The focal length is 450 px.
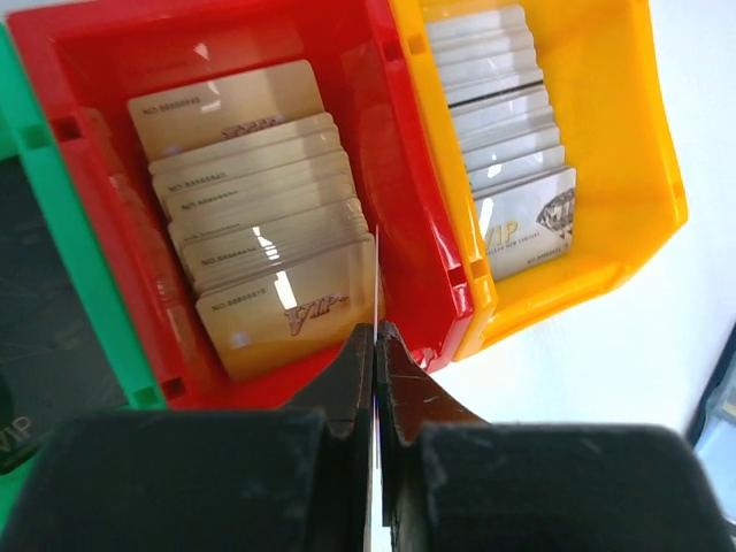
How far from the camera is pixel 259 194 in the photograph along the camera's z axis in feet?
0.69

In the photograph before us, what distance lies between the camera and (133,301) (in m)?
0.15

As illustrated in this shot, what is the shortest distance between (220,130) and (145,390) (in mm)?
122

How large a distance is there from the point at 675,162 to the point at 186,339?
231mm

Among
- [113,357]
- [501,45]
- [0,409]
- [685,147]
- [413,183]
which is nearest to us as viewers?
[113,357]

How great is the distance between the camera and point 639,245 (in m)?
0.24

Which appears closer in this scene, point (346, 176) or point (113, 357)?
point (113, 357)

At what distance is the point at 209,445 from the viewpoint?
0.107ft

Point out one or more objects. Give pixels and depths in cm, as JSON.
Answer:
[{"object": "red bin", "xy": [403, 173], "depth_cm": 18.2}, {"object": "thin card", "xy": [375, 276], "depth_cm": 22.9}, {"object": "yellow bin", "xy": [644, 138], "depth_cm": 21.3}]

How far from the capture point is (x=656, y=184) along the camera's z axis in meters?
0.22

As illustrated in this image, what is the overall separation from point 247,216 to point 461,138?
4.58 inches

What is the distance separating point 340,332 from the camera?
0.775 ft

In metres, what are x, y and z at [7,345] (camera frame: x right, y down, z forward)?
(-0.166, 0.031, 0.201)

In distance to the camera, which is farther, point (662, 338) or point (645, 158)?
point (662, 338)

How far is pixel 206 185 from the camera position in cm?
20.2

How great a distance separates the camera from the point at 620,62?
0.21m

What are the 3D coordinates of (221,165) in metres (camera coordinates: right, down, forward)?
(-0.069, -0.051, 0.203)

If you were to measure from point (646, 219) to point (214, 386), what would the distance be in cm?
22.4
